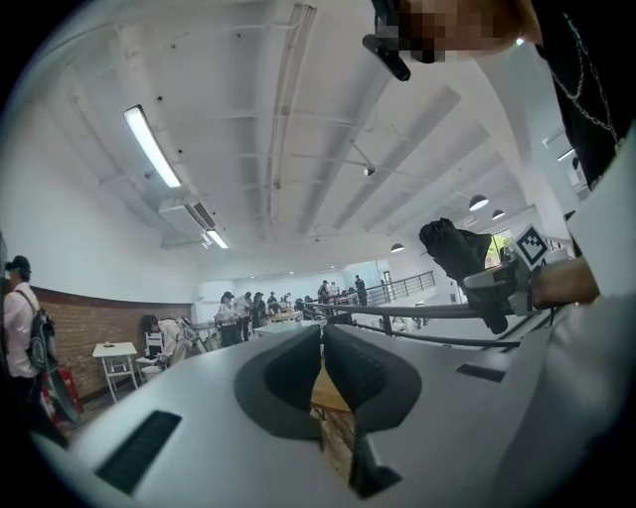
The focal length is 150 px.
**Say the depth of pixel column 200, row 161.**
roughly 5.5 feet

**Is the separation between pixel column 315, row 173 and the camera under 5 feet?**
nope

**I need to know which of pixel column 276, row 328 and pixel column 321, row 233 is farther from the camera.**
pixel column 321, row 233

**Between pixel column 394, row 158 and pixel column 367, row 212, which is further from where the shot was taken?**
pixel column 367, row 212

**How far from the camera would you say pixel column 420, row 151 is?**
roughly 8.2 feet

